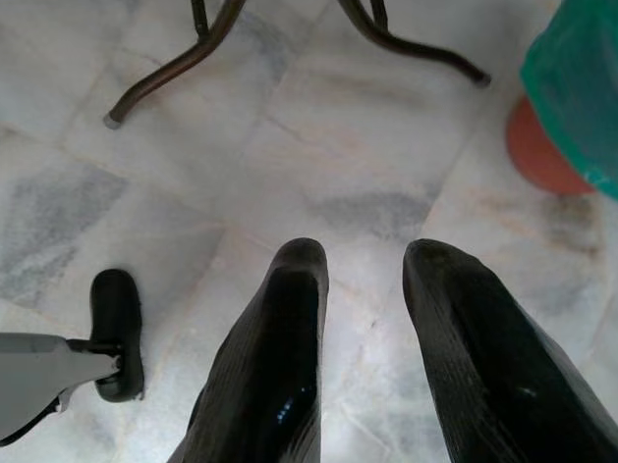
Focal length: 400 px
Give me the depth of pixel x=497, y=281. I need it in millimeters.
71 mm

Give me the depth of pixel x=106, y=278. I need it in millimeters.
603 mm

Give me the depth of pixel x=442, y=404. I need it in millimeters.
77 mm

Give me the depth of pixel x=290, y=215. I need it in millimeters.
650 mm

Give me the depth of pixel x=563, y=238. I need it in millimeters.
665 mm

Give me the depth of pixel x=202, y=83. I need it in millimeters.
662 mm

